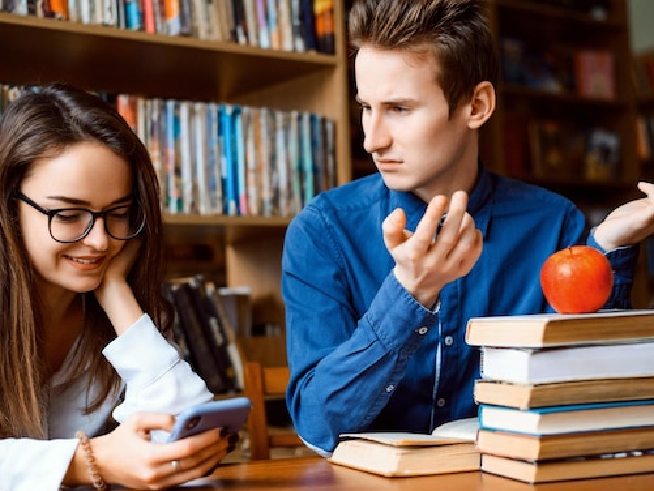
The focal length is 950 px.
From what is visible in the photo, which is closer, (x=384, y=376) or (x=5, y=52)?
(x=384, y=376)

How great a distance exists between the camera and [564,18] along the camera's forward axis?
14.5 feet

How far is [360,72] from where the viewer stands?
143cm

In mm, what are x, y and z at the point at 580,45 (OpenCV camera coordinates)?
(1260, -997, 4760)

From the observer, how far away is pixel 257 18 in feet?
7.95

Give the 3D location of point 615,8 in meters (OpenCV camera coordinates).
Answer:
(1.40, -1.15, 4.64)

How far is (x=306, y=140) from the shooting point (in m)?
2.49

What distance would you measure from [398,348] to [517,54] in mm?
3338

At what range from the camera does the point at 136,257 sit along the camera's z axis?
1.55 m

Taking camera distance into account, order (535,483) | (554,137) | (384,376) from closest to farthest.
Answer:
(535,483) < (384,376) < (554,137)

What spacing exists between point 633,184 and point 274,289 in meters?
2.48

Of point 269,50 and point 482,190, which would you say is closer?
point 482,190

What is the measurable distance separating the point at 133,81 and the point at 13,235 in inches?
45.2

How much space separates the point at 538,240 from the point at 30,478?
2.93 ft

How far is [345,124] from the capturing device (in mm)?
2542

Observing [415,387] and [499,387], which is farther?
[415,387]

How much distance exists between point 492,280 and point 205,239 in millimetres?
1275

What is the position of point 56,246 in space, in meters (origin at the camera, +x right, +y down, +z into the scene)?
(-0.39, 0.00, 1.39)

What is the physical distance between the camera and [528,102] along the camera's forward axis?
4.62 metres

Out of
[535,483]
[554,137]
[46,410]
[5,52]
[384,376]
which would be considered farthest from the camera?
[554,137]

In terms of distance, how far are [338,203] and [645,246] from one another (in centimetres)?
444

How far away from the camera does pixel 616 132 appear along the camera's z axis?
15.2 ft

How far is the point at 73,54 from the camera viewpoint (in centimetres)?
223
